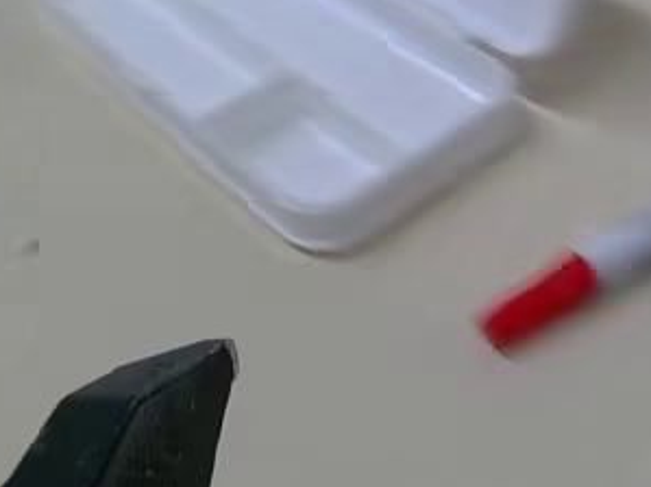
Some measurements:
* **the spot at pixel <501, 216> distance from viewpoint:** 243 millimeters
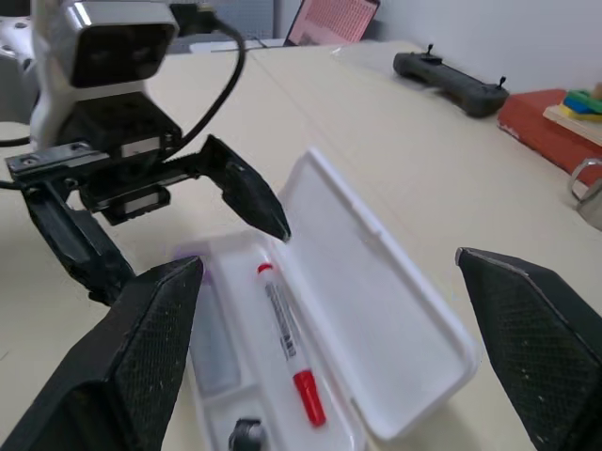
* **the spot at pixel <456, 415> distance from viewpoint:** 243 millimeters
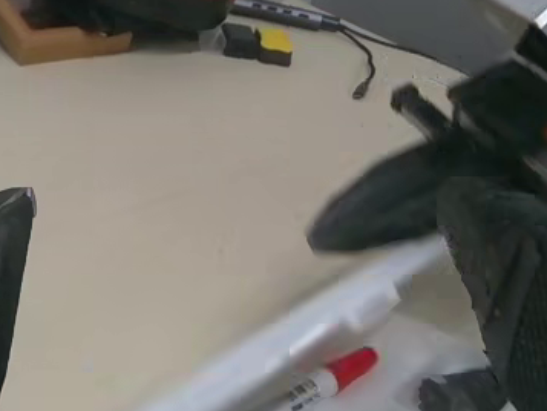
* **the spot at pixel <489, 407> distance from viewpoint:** 302 millimeters
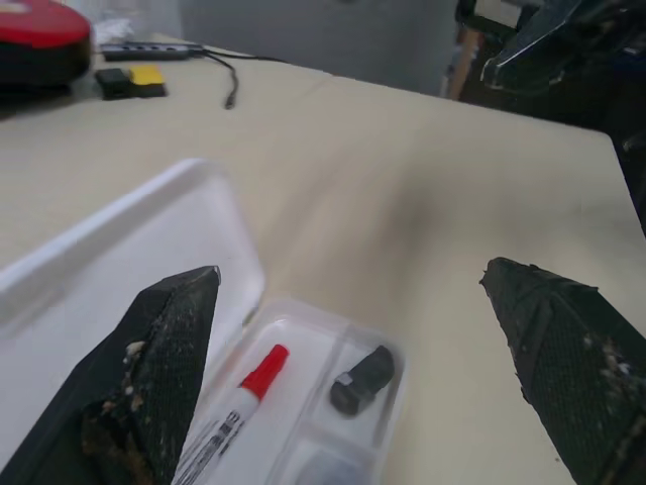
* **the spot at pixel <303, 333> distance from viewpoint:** 232 millimeters
